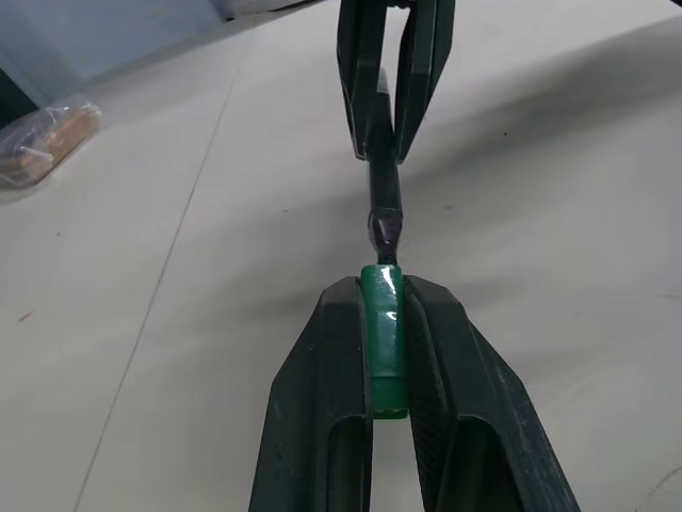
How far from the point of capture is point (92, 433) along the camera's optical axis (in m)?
0.23

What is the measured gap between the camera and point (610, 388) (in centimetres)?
15.6

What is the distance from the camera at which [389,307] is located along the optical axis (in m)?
0.09

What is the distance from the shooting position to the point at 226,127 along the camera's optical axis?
1.408 ft

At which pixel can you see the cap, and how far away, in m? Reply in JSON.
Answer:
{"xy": [384, 341], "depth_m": 0.087}

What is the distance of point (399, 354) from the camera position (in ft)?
0.28

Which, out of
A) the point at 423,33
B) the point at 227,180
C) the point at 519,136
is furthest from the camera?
the point at 227,180

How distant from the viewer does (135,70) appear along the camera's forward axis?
0.73 meters

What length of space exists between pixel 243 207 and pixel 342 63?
0.653ft

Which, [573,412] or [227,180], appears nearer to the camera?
[573,412]

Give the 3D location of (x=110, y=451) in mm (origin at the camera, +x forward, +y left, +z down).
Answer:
(220, 121, 103)

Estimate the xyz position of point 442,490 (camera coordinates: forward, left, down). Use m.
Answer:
(0.065, -0.016, 0.036)

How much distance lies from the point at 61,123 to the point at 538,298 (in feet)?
1.92

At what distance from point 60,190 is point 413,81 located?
0.49 meters

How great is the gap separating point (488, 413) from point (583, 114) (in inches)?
10.16

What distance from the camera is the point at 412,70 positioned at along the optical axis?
13.0 centimetres

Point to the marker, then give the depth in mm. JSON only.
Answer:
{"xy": [384, 202], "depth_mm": 118}

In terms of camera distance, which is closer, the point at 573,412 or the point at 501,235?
the point at 573,412

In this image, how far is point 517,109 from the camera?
0.916 ft
